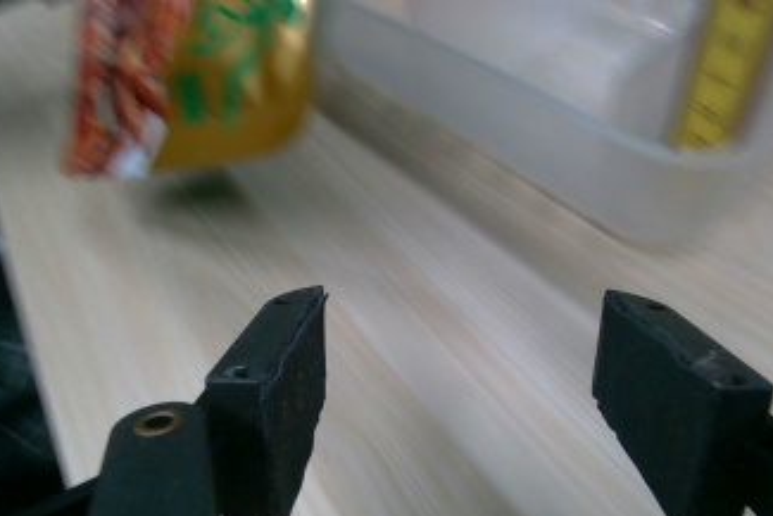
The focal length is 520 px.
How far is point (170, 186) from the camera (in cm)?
24.7
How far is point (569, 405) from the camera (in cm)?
15.8
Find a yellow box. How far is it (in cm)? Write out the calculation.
Location: (728, 65)
Edges: (692, 61), (755, 82)
Size in the image = √((755 − 692)² + (82 − 61)²) = 66 px
Real size ≈ 1.9 cm
Depth = focal length × real size / size in the image = 520 × 1.9 / 66 = 15.0 cm
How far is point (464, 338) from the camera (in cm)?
17.7
